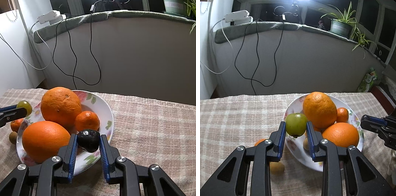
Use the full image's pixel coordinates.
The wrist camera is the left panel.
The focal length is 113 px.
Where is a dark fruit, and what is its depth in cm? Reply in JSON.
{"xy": [88, 140], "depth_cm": 11.0}
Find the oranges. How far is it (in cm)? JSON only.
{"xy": [45, 140], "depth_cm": 12.7}
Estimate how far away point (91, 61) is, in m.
0.502
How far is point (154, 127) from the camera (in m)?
0.173
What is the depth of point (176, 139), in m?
0.144
